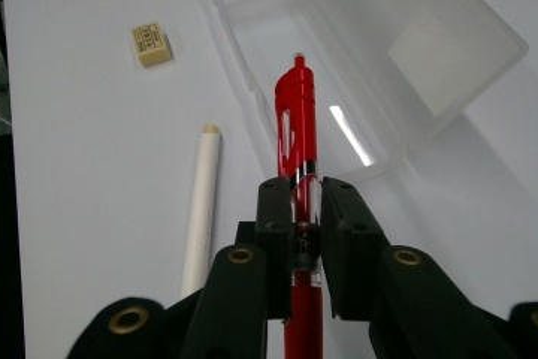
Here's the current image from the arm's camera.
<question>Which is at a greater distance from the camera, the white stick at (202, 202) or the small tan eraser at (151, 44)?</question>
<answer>the small tan eraser</answer>
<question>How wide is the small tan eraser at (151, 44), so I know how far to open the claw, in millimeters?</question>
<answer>around 23 mm</answer>
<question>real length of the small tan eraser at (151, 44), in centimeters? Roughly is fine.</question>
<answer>around 3 cm</answer>
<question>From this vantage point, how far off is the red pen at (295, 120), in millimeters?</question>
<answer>around 101 mm</answer>
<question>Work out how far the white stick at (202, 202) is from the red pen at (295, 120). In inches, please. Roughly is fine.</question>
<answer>around 4 in</answer>
